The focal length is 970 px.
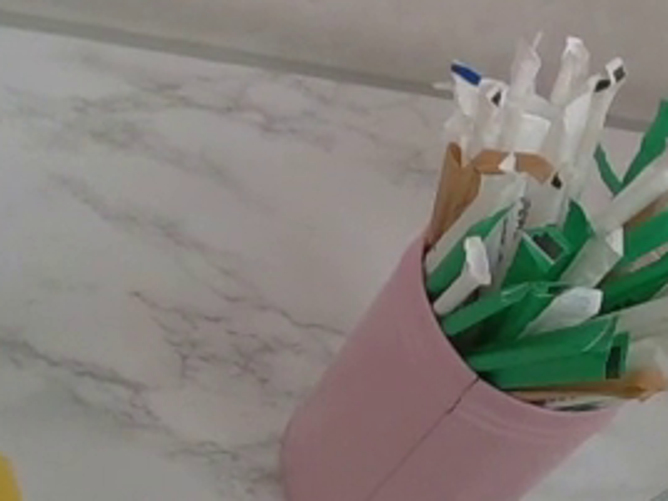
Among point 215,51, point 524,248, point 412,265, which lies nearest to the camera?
point 524,248

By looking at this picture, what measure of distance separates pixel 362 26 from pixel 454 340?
1.205 feet

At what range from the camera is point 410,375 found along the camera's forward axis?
0.361 meters

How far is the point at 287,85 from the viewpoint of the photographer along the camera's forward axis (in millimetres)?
635

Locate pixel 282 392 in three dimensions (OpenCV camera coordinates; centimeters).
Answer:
(-2.5, 7.1, 49.2)

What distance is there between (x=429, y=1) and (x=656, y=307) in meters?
0.372

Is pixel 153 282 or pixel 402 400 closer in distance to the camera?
pixel 402 400

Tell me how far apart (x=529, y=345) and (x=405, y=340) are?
66mm

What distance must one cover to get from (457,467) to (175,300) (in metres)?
0.192

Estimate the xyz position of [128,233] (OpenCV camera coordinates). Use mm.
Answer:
(-107, -10, 517)

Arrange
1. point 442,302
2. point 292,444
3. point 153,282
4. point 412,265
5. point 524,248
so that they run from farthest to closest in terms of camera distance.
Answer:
point 153,282, point 292,444, point 412,265, point 442,302, point 524,248

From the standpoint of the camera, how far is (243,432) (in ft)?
1.544

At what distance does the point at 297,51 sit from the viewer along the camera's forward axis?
2.199ft

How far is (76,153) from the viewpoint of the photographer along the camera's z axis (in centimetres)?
53.6

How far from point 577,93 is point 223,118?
28.5 centimetres

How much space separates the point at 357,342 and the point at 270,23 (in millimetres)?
309

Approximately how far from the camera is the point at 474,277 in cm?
29.8

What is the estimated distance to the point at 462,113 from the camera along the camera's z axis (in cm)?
33.1

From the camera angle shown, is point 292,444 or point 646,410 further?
point 646,410

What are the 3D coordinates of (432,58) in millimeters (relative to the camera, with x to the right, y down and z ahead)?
(72, -139, 697)

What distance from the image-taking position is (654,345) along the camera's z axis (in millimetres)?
292

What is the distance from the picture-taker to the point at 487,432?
13.79 inches

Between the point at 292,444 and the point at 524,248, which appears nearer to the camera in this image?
the point at 524,248
